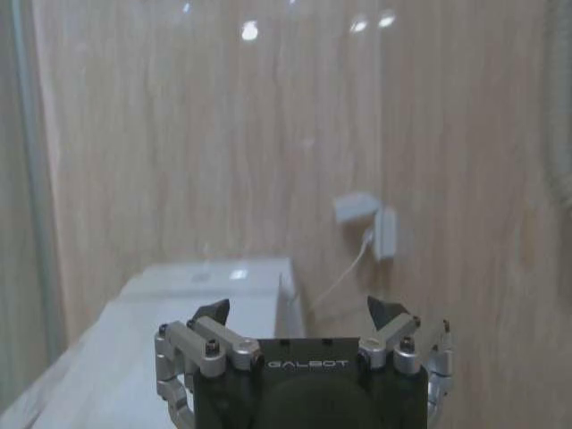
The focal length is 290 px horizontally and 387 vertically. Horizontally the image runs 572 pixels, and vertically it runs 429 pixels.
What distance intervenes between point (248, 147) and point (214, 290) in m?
0.38

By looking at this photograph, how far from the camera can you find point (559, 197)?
0.841 ft

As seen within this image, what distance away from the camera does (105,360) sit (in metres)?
0.54

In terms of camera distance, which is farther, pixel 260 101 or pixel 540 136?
pixel 260 101

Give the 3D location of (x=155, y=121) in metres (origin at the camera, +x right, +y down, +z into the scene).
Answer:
(-0.406, -0.221, 0.880)

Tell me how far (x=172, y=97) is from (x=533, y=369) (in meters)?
0.92

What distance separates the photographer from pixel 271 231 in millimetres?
875

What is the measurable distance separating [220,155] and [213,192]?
0.09 m

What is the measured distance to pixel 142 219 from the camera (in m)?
0.89

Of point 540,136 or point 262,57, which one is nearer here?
point 540,136

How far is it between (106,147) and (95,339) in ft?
1.68

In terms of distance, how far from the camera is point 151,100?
2.886 ft

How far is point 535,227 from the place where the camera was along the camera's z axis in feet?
0.92

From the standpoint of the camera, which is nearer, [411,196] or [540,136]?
[540,136]

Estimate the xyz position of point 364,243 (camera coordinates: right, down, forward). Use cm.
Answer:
(21.7, 5.3, 83.0)

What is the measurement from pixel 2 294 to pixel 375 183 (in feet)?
3.65

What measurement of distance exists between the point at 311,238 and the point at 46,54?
92.3cm

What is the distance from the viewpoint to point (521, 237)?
300mm

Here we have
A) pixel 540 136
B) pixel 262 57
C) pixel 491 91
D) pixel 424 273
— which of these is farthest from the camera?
pixel 262 57

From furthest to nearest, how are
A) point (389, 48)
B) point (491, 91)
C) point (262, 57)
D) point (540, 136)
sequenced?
point (262, 57) > point (389, 48) > point (491, 91) > point (540, 136)

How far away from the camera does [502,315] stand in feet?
1.07

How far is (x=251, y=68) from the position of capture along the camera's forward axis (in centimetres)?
86.1

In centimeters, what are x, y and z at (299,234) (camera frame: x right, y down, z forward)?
(3.4, 3.5, 87.0)
